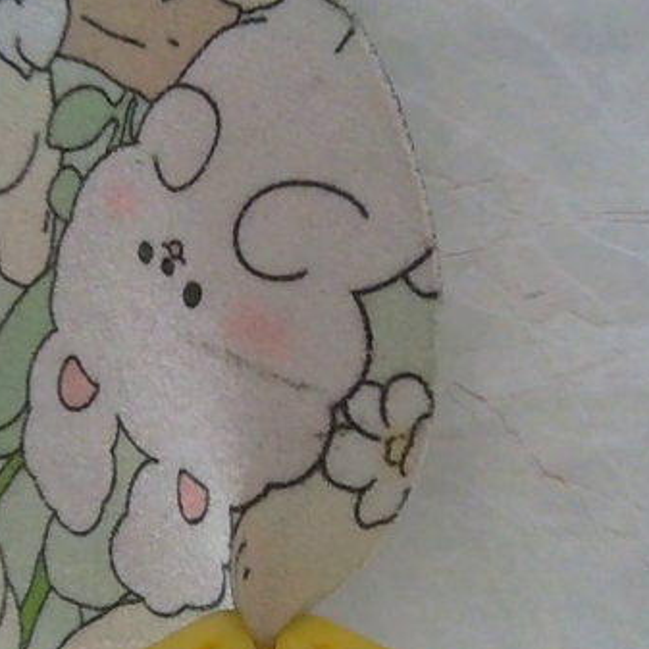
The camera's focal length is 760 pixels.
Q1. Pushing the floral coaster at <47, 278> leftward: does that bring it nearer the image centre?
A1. No.

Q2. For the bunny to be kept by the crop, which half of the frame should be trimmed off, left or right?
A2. Right.

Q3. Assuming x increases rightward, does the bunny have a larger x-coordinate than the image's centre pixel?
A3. No.

